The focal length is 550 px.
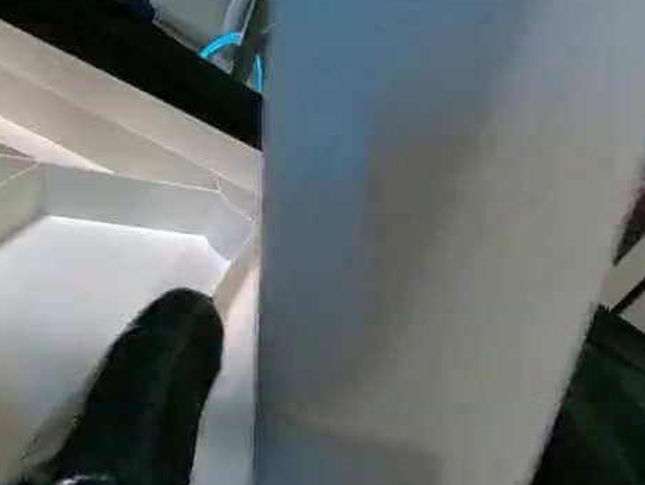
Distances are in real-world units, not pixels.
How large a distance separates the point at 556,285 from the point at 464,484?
0.103 feet

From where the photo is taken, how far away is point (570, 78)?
0.055 meters

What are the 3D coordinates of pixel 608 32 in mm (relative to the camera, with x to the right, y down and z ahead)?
(26, -19, 54)

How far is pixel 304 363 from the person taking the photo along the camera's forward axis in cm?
7.0

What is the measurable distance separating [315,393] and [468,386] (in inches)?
0.76

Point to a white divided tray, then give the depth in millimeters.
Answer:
[6, 226], 254 millimeters

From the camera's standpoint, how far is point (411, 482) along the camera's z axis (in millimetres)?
74

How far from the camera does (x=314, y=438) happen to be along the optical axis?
0.243 ft

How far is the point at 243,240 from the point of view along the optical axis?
324 millimetres

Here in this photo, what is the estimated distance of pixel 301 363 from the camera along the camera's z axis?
0.070m

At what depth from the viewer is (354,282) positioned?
6.4cm

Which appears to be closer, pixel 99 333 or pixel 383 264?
pixel 383 264

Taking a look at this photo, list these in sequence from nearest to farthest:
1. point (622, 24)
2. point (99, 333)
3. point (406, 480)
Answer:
point (622, 24) < point (406, 480) < point (99, 333)

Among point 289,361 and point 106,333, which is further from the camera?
point 106,333

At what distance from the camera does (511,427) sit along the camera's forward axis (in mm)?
73

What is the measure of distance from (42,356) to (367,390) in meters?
0.188

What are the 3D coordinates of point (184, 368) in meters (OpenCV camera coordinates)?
(-0.020, 0.018, 0.079)

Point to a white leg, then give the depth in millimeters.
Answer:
(450, 254), 61 millimeters
